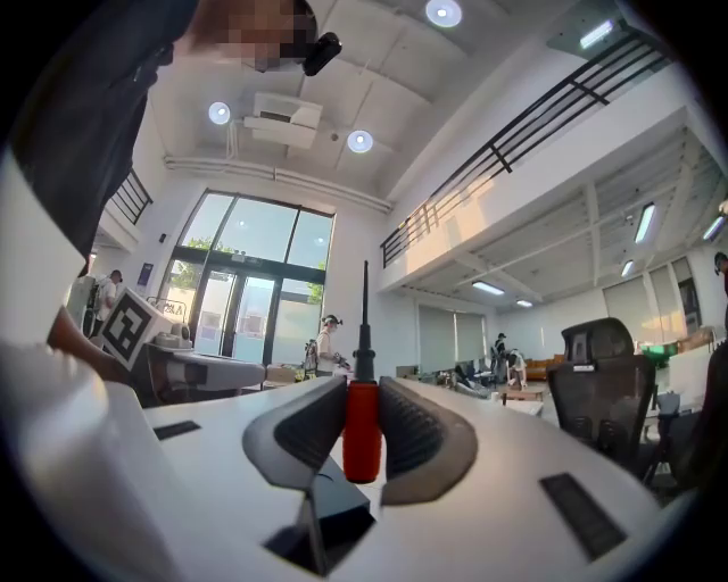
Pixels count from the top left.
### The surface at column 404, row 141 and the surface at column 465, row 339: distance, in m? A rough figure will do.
6.4 meters

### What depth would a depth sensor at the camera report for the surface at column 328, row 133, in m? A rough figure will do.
3.4 meters

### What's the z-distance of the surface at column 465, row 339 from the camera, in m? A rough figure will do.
5.4 meters

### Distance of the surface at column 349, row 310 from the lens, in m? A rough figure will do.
3.7 meters

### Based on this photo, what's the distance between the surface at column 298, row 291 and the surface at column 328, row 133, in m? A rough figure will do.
4.1 meters

